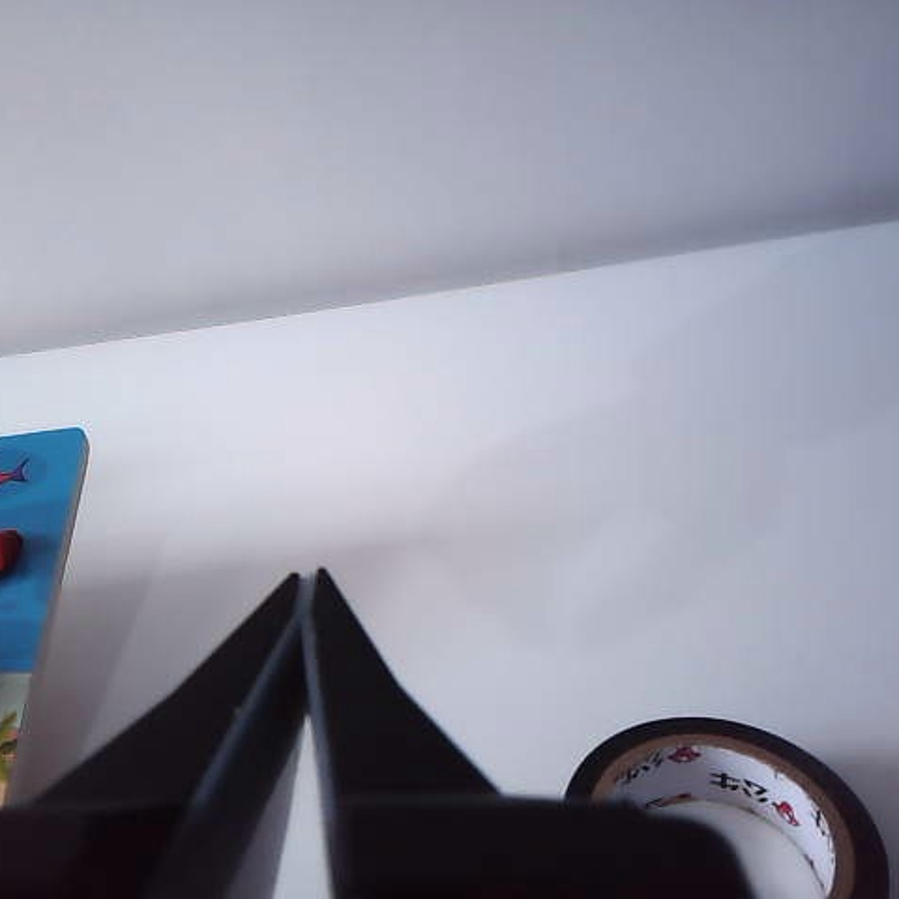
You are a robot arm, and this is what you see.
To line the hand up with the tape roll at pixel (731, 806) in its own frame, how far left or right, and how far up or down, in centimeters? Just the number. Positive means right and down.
9.5, 8.0
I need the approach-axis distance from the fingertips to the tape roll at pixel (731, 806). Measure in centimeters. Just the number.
3.1
